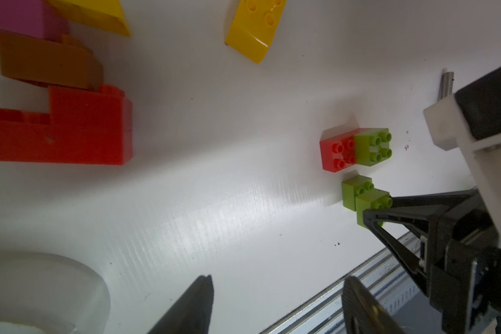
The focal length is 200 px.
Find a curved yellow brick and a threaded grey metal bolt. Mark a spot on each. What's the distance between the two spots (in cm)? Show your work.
Curved yellow brick: pixel (256, 24), depth ≈ 15.5 cm
Threaded grey metal bolt: pixel (447, 84), depth ≈ 29.6 cm
Gap across the image ≈ 26.4 cm
Depth gap = 29.6 - 15.5 = 14.1 cm
Straight-line distance = √(gap across the image² + depth gap²) = √(26.4² + 14.1²) = 29.9 cm
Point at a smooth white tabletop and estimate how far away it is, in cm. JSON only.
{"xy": [208, 194], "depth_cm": 17.9}
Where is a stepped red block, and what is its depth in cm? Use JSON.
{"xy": [75, 137], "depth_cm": 11.2}
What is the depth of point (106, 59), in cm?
13.5
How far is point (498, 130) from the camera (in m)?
0.113
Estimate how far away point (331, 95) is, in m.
0.219
